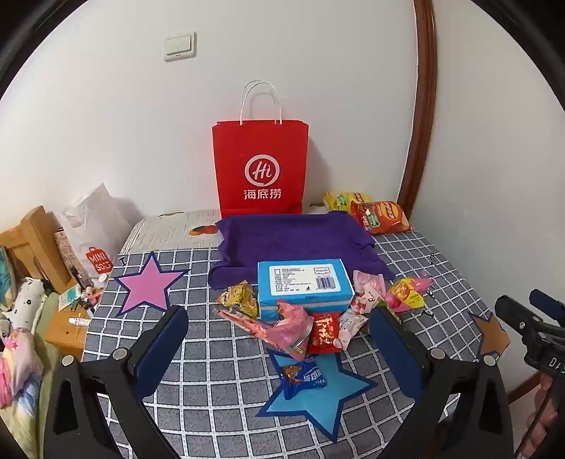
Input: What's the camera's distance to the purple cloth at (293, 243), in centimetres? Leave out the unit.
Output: 52.7
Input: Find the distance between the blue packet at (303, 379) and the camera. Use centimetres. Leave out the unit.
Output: 25.5
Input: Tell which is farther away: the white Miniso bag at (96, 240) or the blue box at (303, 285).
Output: white Miniso bag
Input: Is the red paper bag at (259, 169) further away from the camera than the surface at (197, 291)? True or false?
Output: True
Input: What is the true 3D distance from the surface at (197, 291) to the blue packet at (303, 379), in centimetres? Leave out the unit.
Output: 25.6
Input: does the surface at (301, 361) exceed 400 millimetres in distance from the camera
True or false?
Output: False
